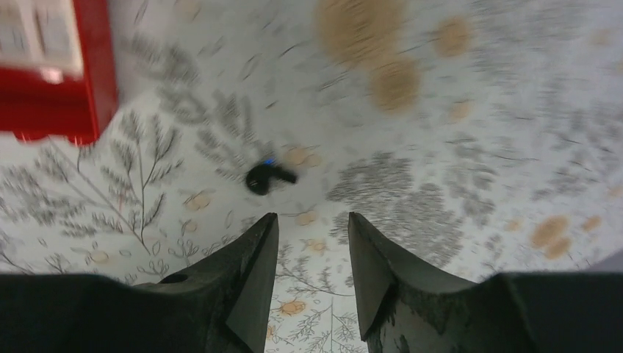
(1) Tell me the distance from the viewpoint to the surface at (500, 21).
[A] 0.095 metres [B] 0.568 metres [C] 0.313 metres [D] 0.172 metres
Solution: D
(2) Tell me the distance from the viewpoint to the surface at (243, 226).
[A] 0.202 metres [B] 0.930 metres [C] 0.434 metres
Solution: A
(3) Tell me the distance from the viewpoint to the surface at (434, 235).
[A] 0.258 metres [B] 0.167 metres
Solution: A
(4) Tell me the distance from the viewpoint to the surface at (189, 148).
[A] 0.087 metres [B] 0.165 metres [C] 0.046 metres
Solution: B
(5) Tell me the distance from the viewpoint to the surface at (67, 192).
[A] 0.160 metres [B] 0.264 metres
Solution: A
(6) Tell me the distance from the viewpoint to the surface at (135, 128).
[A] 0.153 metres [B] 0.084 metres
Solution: A
